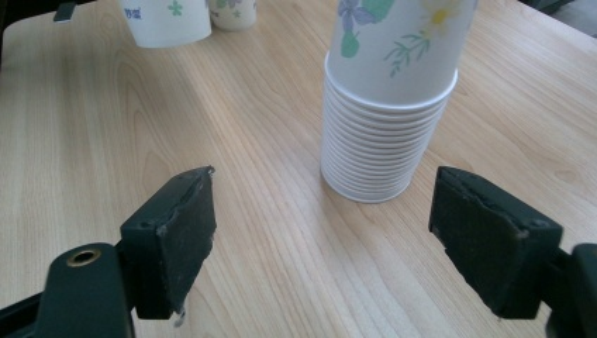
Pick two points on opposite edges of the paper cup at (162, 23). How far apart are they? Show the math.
True span ≈ 5.2 cm
Edge pixels: (127, 23), (209, 23)
Span in the image = 209 - 127 = 82 px
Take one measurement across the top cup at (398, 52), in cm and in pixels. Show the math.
True span ≈ 6.0 cm
Edge pixels: (330, 52), (459, 52)
Span in the image = 459 - 330 = 129 px
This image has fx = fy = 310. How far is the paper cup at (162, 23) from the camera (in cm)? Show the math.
Depth = focal length · true span / span in the image = 310 · 5.2 / 82 = 19.7 cm
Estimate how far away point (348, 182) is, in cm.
21.4
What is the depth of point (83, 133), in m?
0.281
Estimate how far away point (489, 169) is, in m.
0.241
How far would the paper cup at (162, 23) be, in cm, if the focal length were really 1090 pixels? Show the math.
Depth = focal length · true span / span in the image = 1090 · 5.2 / 82 = 69.1 cm
